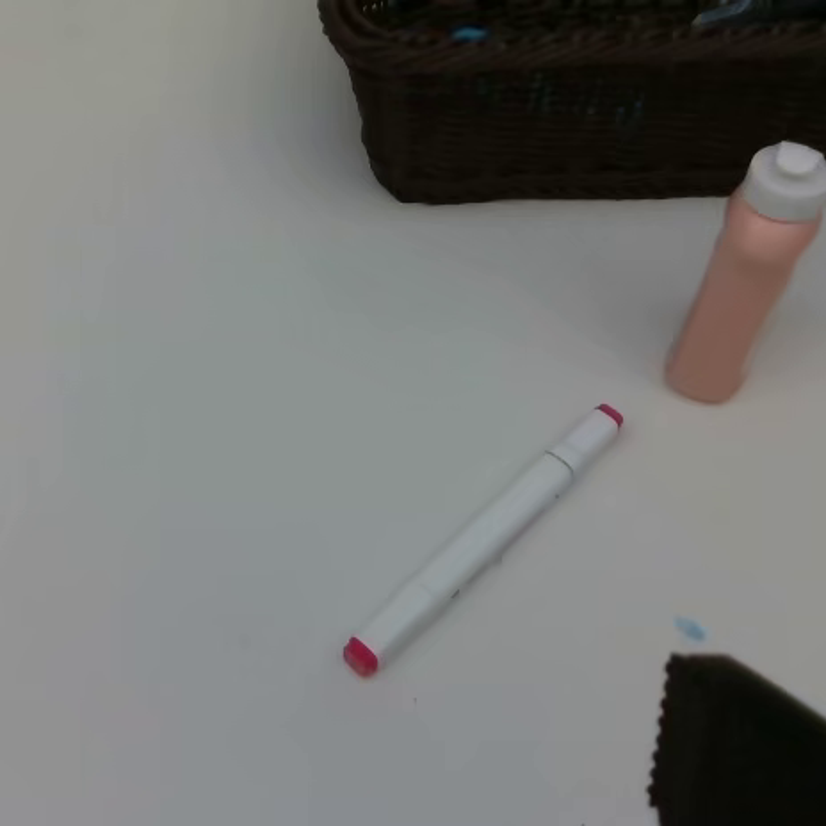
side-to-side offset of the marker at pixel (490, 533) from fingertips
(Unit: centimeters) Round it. Right: 8 centimeters
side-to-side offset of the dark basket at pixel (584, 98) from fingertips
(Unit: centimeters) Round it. Right: 13 centimeters
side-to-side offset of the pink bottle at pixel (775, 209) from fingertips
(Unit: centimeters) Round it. Right: 18 centimeters
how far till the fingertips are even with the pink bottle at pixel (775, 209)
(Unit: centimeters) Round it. Roughly 29 centimeters
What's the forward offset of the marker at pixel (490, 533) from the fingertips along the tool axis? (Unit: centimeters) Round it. Roughly 27 centimeters
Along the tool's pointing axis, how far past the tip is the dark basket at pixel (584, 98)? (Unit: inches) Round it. Roughly 15 inches
